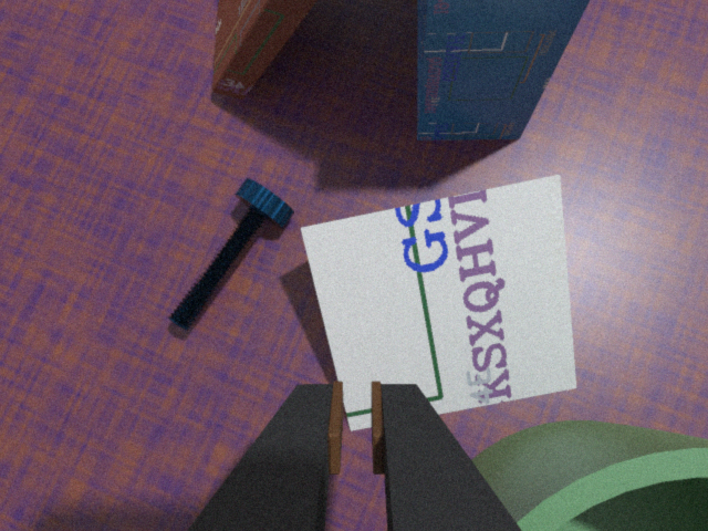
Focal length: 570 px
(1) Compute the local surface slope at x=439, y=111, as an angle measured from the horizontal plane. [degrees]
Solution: 90°
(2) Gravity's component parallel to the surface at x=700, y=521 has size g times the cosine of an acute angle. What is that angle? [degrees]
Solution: 90°
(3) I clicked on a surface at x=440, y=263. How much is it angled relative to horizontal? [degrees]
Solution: 32°
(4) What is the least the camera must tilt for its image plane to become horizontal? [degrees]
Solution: 12°
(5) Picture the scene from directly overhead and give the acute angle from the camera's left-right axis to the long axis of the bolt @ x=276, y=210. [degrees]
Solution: 55°
